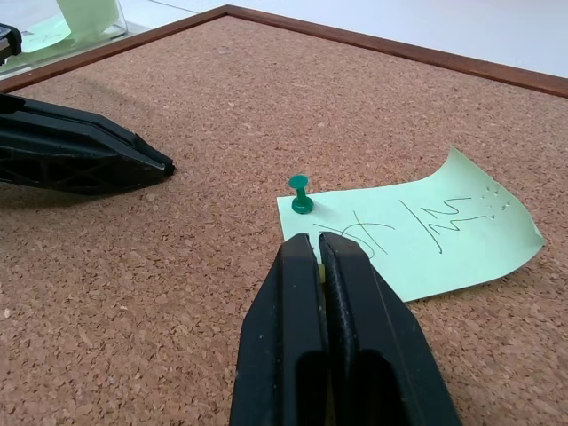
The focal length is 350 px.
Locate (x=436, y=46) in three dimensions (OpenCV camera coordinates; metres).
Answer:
(0.113, -0.121, 0.248)

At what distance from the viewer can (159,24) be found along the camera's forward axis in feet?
1.102

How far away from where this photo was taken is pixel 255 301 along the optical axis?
0.240 feet

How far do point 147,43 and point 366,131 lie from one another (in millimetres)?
203

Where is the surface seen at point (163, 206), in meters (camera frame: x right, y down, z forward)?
(-0.045, -0.003, 0.135)

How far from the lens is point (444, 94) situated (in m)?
0.185

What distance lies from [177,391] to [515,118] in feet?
0.600

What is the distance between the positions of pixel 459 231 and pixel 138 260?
0.106 m

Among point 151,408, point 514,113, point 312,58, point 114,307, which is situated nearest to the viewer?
point 151,408

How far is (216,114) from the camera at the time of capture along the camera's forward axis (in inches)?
7.18

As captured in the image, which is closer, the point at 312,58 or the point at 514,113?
the point at 514,113

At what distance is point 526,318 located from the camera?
9.4 centimetres

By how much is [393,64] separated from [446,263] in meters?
0.157

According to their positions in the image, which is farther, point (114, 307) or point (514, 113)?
point (514, 113)

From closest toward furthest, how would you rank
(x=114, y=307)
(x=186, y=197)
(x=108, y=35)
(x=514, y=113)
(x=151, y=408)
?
(x=151, y=408)
(x=114, y=307)
(x=186, y=197)
(x=514, y=113)
(x=108, y=35)

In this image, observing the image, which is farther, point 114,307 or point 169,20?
point 169,20

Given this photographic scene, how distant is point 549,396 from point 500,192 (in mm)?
61

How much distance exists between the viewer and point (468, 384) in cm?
8.3

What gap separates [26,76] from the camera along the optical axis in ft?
0.758

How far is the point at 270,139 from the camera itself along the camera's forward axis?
16.3 cm

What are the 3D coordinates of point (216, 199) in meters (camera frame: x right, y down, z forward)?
(-0.024, -0.006, 0.136)

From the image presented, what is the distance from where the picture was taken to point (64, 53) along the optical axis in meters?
0.296
